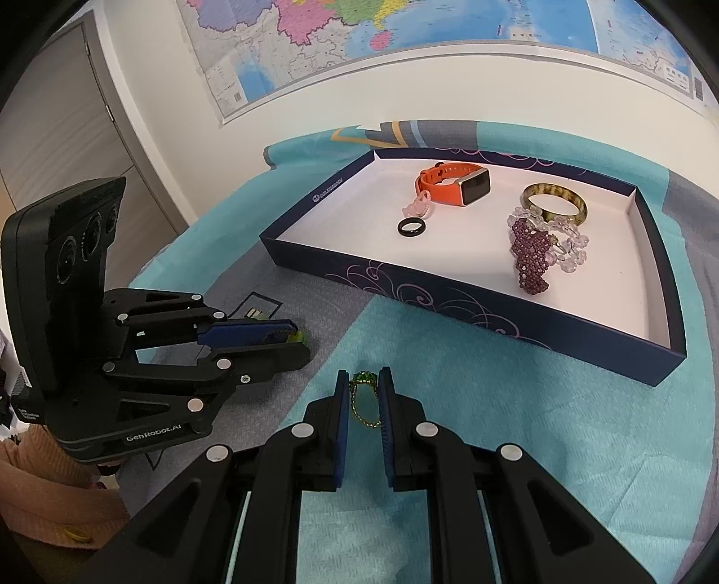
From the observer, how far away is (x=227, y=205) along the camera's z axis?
40.7 centimetres

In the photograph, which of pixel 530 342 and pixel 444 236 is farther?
pixel 444 236

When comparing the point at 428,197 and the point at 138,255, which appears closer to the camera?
the point at 428,197

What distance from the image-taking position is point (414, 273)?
0.447 ft

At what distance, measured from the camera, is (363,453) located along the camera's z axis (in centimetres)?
11.5

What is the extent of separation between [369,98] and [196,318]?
1.252ft

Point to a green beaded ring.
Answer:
(363,395)

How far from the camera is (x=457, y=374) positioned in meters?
0.127

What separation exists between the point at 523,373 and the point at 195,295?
198 mm

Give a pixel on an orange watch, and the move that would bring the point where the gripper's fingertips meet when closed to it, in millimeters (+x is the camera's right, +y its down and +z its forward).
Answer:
(454, 184), offset (74, -139, 70)

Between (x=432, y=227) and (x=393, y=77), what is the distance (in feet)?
0.858

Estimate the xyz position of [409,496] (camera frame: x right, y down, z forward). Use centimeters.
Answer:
(2.0, 7.9, 9.6)

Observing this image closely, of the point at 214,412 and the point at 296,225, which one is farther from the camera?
the point at 296,225

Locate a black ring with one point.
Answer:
(411, 227)

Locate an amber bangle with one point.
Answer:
[555, 200]

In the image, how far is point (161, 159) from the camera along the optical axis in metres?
0.900

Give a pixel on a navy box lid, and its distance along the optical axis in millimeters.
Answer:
(449, 296), 134 millimeters

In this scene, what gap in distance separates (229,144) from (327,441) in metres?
0.785

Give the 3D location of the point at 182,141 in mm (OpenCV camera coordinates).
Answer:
(-649, -609, 701)

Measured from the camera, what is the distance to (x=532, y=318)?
0.109 metres

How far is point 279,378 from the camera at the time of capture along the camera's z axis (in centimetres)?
15.5

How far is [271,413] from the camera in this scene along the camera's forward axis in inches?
5.52
